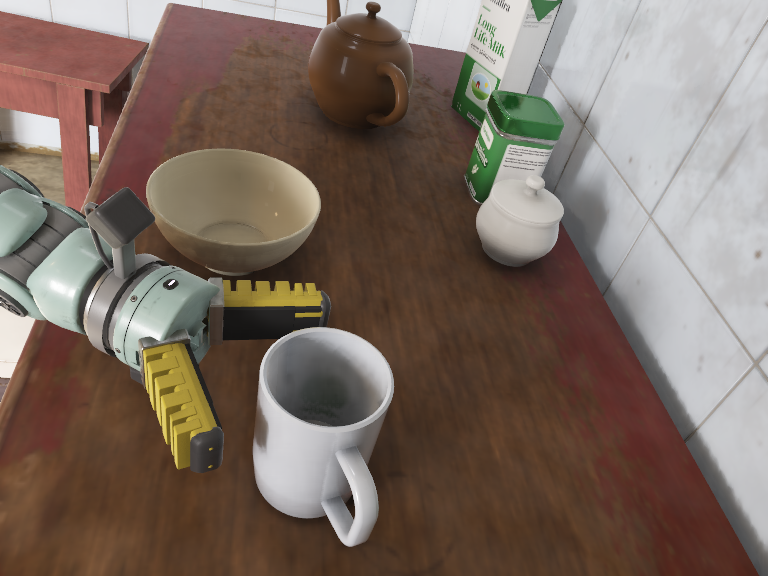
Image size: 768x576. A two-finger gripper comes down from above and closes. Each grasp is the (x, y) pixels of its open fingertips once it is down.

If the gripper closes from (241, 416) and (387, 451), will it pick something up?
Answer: Yes

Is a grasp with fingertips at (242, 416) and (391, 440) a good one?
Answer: Yes

